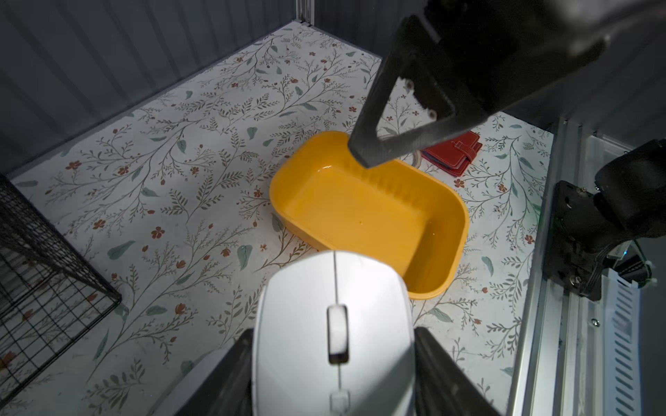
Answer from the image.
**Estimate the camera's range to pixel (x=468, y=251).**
The range from the camera to pixel (x=468, y=251) is 34.6 cm.

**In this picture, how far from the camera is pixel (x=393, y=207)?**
Relative to the camera, pixel (x=393, y=207) sits at a depth of 37.0 cm.

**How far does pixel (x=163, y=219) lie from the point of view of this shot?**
Pixel (x=163, y=219) has a depth from the camera of 33.4 cm.

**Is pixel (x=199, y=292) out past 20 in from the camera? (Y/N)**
N

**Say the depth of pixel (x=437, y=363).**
Looking through the camera, pixel (x=437, y=363) is about 7.1 cm away.

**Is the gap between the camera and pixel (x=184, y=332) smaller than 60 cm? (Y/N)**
Y

